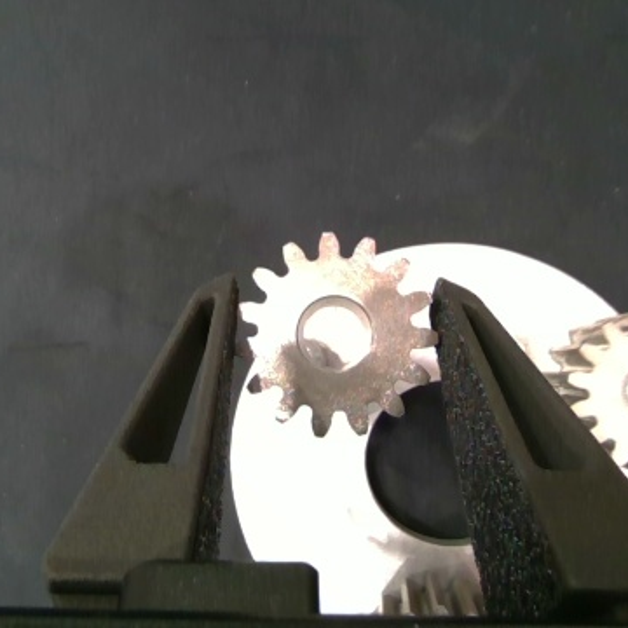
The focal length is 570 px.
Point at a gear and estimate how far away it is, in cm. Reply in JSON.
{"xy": [334, 302], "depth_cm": 11.7}
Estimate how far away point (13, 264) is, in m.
0.21
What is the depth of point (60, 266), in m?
0.20
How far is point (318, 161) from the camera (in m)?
0.19
